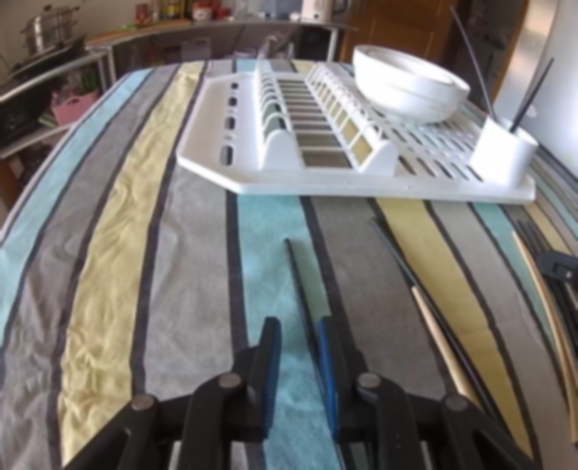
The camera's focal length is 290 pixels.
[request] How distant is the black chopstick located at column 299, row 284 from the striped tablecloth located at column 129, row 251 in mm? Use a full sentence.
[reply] The striped tablecloth located at column 129, row 251 and the black chopstick located at column 299, row 284 are 106 mm apart.
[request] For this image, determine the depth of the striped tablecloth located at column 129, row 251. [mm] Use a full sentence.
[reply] As far as I can tell, the striped tablecloth located at column 129, row 251 is 158 mm from the camera.
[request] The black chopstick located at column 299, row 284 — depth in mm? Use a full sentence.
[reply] In camera coordinates, the black chopstick located at column 299, row 284 has a depth of 154 mm.
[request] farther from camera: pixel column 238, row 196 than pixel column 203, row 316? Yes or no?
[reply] yes
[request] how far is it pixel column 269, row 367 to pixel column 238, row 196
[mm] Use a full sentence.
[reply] The segment joining pixel column 269, row 367 and pixel column 238, row 196 has a length of 135 mm.
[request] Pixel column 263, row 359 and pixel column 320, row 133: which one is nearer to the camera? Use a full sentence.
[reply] For pixel column 263, row 359 versus pixel column 320, row 133, closer to the camera is pixel column 263, row 359.
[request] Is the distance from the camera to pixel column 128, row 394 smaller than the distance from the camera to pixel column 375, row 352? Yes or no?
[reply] yes
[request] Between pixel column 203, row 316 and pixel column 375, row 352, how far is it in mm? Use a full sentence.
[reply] The vector from pixel column 375, row 352 to pixel column 203, row 316 has a length of 89 mm.
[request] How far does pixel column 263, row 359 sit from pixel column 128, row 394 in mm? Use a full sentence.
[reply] The distance from pixel column 128, row 394 to pixel column 263, row 359 is 75 mm.
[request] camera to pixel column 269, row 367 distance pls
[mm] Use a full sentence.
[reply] Looking through the camera, pixel column 269, row 367 is about 88 mm away.
